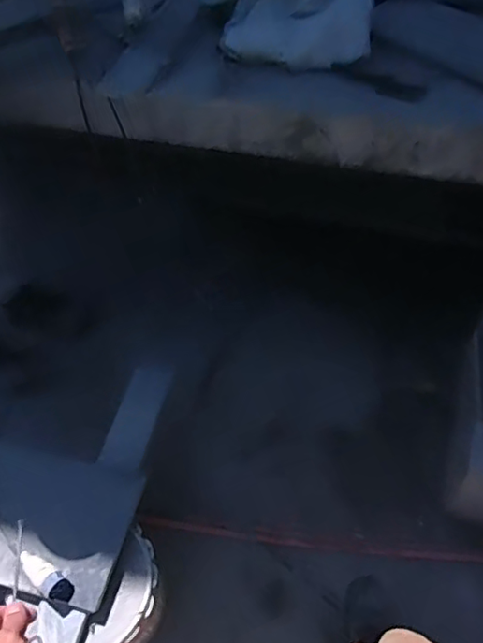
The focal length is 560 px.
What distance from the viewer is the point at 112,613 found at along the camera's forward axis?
1.115 metres

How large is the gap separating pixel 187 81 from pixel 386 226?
0.954 m

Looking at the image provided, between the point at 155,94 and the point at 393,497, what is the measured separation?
1098mm

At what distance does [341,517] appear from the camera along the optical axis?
1.401 meters

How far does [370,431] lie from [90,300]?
88.5 centimetres

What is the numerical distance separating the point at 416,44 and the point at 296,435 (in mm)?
989

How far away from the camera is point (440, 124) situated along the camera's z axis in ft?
3.701

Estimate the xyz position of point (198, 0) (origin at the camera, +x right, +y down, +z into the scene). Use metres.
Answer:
(-0.091, -0.695, 1.283)

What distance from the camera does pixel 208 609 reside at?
1.293 m

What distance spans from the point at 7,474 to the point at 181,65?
0.967 meters

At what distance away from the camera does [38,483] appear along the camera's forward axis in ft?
4.091

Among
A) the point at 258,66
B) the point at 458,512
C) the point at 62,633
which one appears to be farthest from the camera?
the point at 458,512

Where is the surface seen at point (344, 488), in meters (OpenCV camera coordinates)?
(0.271, 0.437, 1.439)

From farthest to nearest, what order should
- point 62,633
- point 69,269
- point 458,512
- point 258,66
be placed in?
point 69,269 → point 458,512 → point 258,66 → point 62,633

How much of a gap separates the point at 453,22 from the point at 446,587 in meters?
1.289

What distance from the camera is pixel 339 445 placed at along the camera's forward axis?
4.891 ft

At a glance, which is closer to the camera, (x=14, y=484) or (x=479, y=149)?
(x=479, y=149)

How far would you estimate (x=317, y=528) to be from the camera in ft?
4.556

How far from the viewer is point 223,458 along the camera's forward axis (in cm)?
146.7

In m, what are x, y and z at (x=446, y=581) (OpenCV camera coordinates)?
(0.491, 0.625, 1.297)

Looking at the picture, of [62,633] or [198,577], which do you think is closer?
[62,633]

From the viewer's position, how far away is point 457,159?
1153 mm

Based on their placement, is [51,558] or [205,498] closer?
[51,558]
